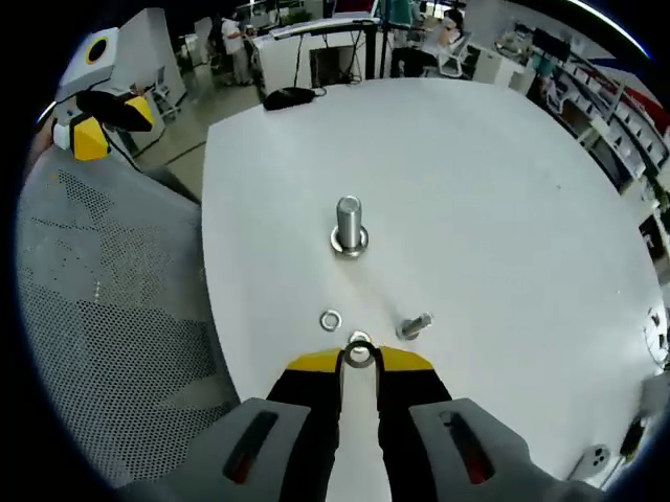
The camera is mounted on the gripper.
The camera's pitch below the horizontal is 62 deg.
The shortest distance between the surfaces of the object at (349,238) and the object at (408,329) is 2.9 in.
